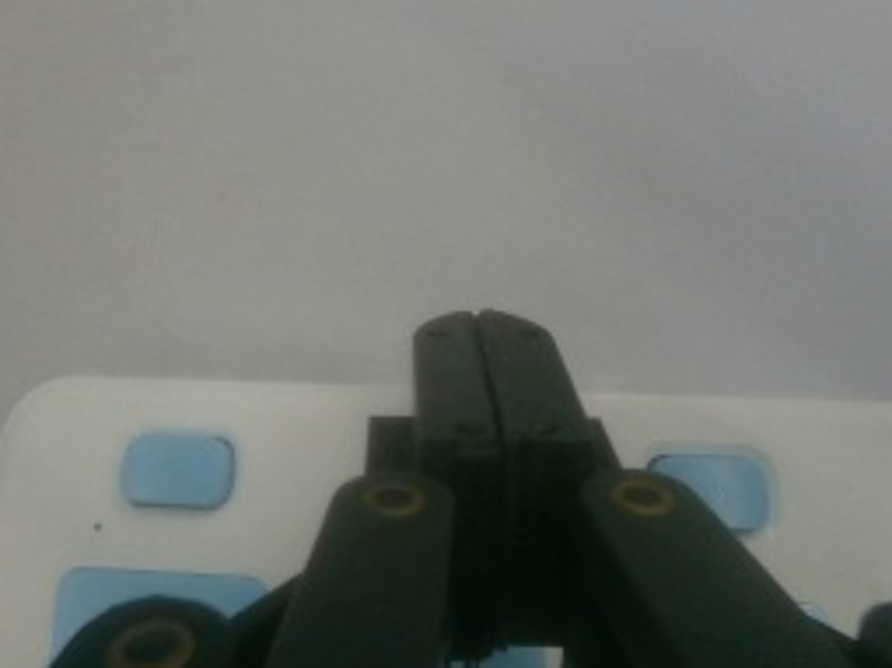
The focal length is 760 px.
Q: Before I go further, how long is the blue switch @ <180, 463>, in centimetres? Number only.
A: 1.8
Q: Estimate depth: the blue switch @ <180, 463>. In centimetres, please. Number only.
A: 12.3
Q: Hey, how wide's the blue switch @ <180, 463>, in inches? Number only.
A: 0.4
